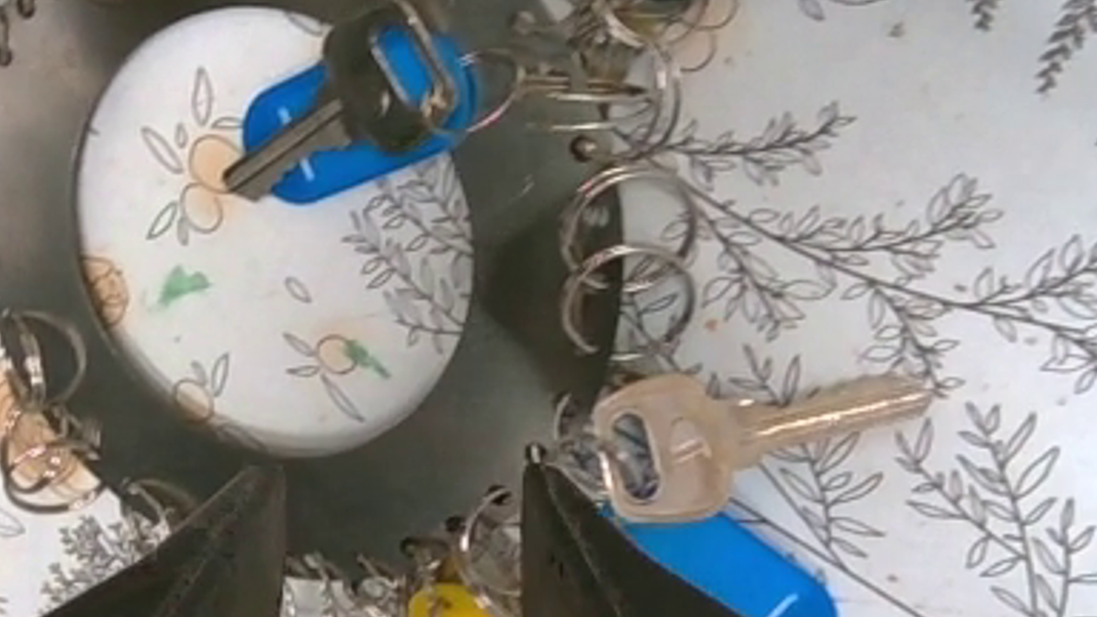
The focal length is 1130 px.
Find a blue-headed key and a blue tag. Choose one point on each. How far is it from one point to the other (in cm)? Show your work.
Blue-headed key: pixel (387, 98), depth ≈ 19.2 cm
Blue tag: pixel (335, 169), depth ≈ 20.4 cm
Difference across the image ≈ 1.4 cm
Depth difference = 20.4 − 19.2 = 1.2 cm
Distance = √(difference across the image² + depth difference²) = √(1.4² + 1.2²) = 1.8 cm
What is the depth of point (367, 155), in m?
0.200
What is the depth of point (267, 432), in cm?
23.2
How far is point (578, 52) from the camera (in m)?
0.184
